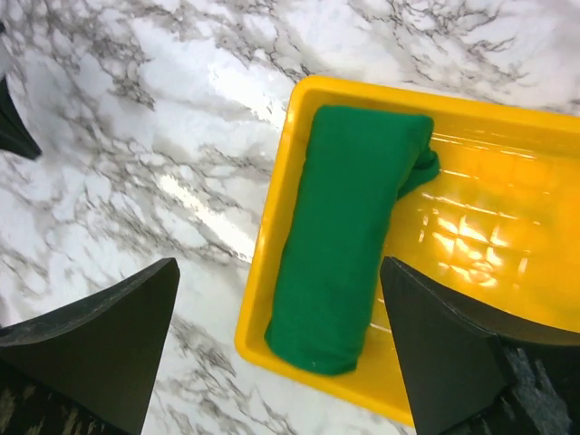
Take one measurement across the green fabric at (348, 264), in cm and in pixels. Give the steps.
Physical span ≈ 21.4 cm
Edges: (323, 374), (383, 111)
Span in the image = √((383 - 323)² + (374 - 111)²) = 270 px
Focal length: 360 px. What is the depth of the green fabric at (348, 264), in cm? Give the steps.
Depth = focal length · physical span / span in the image = 360 · 21.4 / 270 = 28.5 cm
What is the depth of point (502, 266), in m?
0.301
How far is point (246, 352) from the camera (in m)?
0.307
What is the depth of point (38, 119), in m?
0.454
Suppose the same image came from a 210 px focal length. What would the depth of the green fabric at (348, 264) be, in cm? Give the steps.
Depth = focal length · physical span / span in the image = 210 · 21.4 / 270 = 16.6 cm
